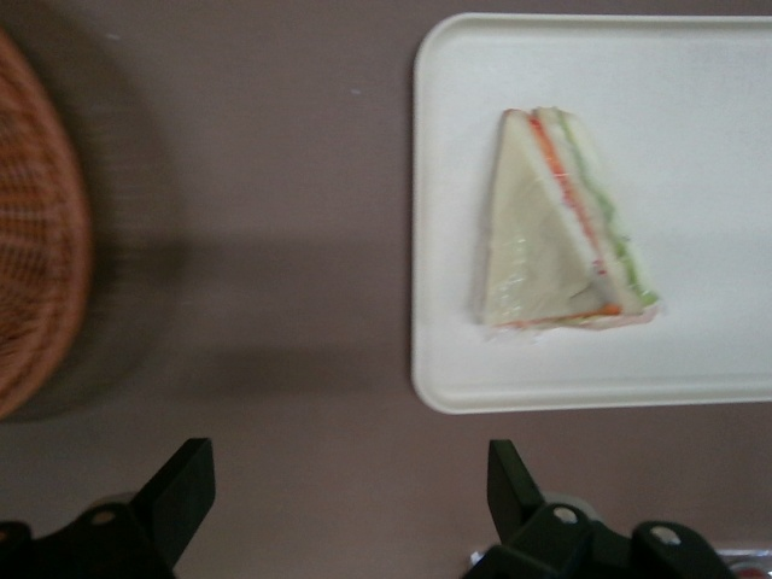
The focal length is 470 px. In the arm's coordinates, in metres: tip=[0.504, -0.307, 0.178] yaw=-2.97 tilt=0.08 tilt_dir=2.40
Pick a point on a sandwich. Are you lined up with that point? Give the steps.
Sandwich: at (555, 230)
Where the gripper would land: (358, 313)
Offset right in the image ≈ 0.126 m
Offset up in the image ≈ 0.059 m
Image right, in the arm's axes = (cos(yaw), sin(yaw)) = (cos(-2.97), sin(-2.97)) = (-0.985, -0.171)
Image up, in the arm's axes = (-sin(yaw), cos(yaw)) = (0.171, -0.985)
Move = offset right · image right + offset up · image up = 0.126 · (-0.985, -0.171) + 0.059 · (0.171, -0.985) = (-0.114, -0.080) m
Target = tip + move = (0.504, -0.307) + (-0.114, -0.080) = (0.390, -0.387) m
Distance to move = √((-0.114)² + (-0.080)²) = 0.139 m
Lined up (within 0.02 m)? 0.139 ≥ 0.02, so no
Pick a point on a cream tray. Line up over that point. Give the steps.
Cream tray: at (425, 241)
Where the gripper would land: (358, 313)
Offset right in the image ≈ 0.047 m
Offset up in the image ≈ 0.051 m
Image right, in the arm's axes = (cos(yaw), sin(yaw)) = (cos(-2.97), sin(-2.97)) = (-0.985, -0.171)
Image up, in the arm's axes = (-sin(yaw), cos(yaw)) = (0.171, -0.985)
Move = offset right · image right + offset up · image up = 0.047 · (-0.985, -0.171) + 0.051 · (0.171, -0.985) = (-0.038, -0.058) m
Target = tip + move = (0.504, -0.307) + (-0.038, -0.058) = (0.466, -0.365) m
Distance to move = √((-0.038)² + (-0.058)²) = 0.069 m
Lined up to begin with (within 0.02 m)? 0.069 ≥ 0.02, so no
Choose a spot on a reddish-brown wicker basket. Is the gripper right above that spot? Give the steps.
Reddish-brown wicker basket: at (36, 241)
Where the gripper would land: (358, 313)
Offset right in the image ≈ -0.200 m
Offset up in the image ≈ 0.058 m
Image right, in the arm's axes = (cos(yaw), sin(yaw)) = (cos(-2.97), sin(-2.97)) = (-0.985, -0.171)
Image up, in the arm's axes = (-sin(yaw), cos(yaw)) = (0.171, -0.985)
Move = offset right · image right + offset up · image up = -0.200 · (-0.985, -0.171) + 0.058 · (0.171, -0.985) = (0.207, -0.023) m
Target = tip + move = (0.504, -0.307) + (0.207, -0.023) = (0.711, -0.330) m
Distance to move = √(0.207² + (-0.023)²) = 0.208 m
Lined up (within 0.02 m)? 0.208 ≥ 0.02, so no
